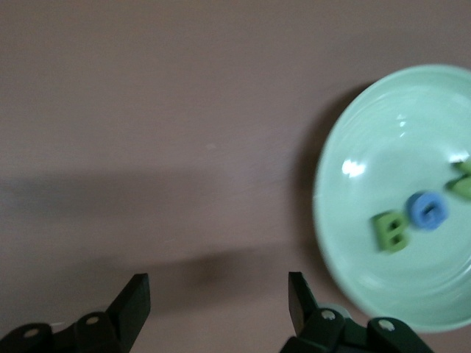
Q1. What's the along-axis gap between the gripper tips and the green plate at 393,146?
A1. About 0.073 metres

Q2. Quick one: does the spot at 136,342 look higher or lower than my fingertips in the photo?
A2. Lower

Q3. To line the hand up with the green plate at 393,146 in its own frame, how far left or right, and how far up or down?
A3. Right by 0.138 metres, then up by 0.077 metres

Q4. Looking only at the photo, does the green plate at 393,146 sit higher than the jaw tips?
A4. Yes

